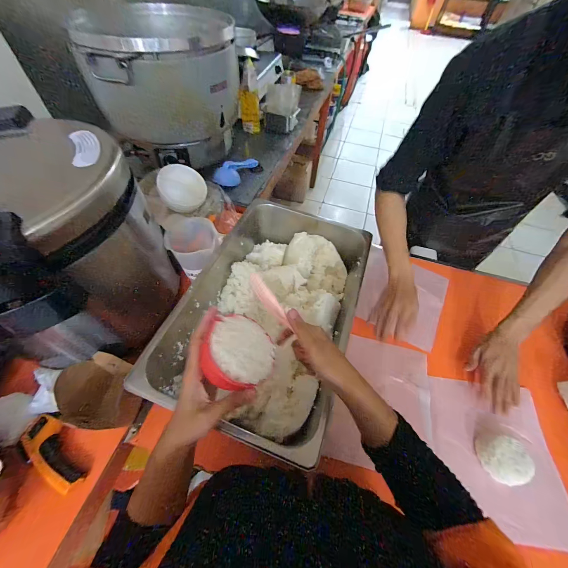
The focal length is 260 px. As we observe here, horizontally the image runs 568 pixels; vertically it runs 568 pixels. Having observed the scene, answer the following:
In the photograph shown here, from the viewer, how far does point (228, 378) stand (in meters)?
0.270

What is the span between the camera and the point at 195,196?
0.731m

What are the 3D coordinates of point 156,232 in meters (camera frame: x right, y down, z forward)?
(-0.267, -0.107, 0.538)

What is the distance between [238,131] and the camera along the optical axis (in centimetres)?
115.4

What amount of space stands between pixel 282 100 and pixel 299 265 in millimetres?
932

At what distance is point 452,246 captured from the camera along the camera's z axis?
772 mm

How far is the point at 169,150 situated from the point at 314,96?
1068 mm

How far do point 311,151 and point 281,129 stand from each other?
923mm

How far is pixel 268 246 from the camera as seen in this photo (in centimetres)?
66.9

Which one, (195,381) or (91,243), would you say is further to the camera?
(91,243)

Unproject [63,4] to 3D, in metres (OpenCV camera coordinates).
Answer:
(-0.772, -0.980, 0.902)

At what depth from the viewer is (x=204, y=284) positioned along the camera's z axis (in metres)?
0.554

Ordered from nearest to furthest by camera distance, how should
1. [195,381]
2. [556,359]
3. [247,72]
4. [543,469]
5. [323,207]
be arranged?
1. [195,381]
2. [543,469]
3. [556,359]
4. [247,72]
5. [323,207]

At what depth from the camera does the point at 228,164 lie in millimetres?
935

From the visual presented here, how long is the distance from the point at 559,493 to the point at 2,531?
38.13 inches

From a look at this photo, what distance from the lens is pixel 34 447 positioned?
17.99 inches

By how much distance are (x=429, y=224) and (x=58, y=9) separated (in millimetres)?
1448

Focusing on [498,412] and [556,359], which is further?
[556,359]

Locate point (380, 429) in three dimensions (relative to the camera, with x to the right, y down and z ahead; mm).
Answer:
(123, 185, 328)

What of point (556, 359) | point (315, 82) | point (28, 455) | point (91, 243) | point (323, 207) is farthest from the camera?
point (323, 207)

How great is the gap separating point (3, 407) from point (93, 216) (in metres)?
0.421

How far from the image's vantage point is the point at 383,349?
57.5cm
